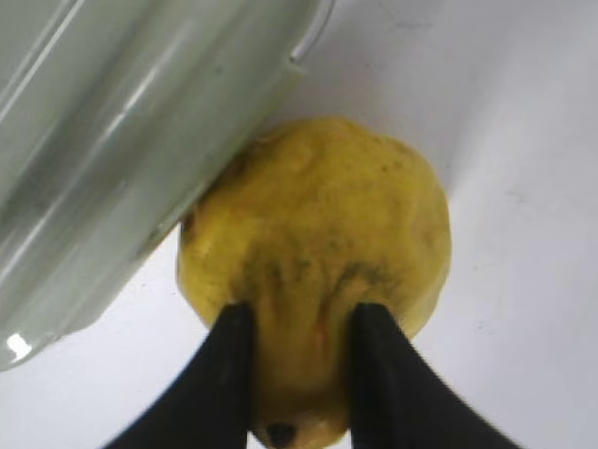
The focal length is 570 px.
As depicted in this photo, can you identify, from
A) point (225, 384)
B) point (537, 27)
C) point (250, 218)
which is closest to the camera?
point (225, 384)

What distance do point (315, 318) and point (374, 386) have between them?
0.027 metres

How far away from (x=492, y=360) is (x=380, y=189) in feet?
0.375

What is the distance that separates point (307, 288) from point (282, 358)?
15 millimetres

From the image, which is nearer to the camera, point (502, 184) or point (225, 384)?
point (225, 384)

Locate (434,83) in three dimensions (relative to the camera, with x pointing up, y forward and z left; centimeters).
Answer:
(4.3, 17.3, -4.1)

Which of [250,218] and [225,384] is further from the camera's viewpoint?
[250,218]

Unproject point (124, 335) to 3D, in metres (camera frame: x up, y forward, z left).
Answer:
(-0.041, 0.212, 0.064)

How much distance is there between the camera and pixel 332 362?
0.361 feet

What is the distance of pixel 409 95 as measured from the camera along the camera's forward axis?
175 mm

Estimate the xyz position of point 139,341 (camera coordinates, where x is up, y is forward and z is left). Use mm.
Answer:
(-43, 213, 59)

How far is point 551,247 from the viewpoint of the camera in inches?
7.63

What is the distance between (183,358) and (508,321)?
120mm

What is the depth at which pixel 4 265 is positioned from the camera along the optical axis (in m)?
0.136

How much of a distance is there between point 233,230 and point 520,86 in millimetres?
104

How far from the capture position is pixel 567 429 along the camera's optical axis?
224mm

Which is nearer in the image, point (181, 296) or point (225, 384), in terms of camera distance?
point (225, 384)

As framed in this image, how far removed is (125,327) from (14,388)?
2.08 inches

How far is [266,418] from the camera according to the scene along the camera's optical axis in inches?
4.22

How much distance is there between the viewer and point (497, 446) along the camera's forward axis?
0.071 meters

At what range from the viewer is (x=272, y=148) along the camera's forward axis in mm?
136

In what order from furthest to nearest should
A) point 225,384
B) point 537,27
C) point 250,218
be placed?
1. point 537,27
2. point 250,218
3. point 225,384

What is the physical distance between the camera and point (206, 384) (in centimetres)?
8.5
